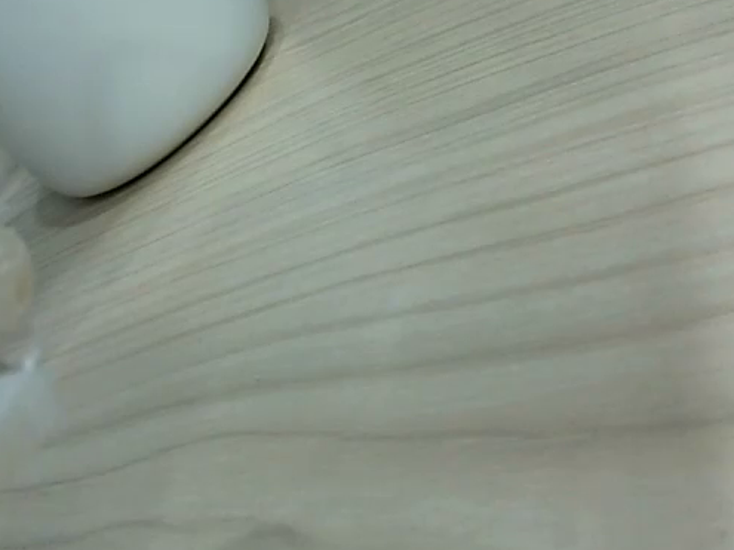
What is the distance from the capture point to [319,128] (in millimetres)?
153

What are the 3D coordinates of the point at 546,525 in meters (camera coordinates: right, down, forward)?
(0.016, 0.023, 0.076)

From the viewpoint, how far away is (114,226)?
0.592 feet

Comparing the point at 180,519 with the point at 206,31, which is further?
the point at 206,31

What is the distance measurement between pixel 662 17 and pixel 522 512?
2.95 inches

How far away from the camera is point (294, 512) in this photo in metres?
0.096

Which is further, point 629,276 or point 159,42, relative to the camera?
point 159,42

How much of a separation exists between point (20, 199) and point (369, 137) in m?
0.147

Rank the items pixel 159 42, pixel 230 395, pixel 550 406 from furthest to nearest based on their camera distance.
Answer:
1. pixel 159 42
2. pixel 230 395
3. pixel 550 406

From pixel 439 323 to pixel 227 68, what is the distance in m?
0.099

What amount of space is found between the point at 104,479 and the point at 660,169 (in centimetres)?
8.8

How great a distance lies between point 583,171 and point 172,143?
10.1 cm

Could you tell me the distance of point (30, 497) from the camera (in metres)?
0.131

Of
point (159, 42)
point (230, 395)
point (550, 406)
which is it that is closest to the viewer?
point (550, 406)

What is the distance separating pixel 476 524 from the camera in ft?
0.265

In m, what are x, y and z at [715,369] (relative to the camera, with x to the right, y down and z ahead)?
(0.032, 0.009, 0.076)

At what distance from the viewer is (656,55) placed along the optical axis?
4.37 inches

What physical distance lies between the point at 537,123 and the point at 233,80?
8.7 cm

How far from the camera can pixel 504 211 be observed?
109 millimetres

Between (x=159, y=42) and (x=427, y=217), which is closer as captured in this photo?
(x=427, y=217)

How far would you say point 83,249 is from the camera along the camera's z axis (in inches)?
7.22

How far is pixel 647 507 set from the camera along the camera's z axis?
0.071 meters

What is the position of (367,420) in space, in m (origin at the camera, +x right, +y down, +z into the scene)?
(0.000, 0.016, 0.099)
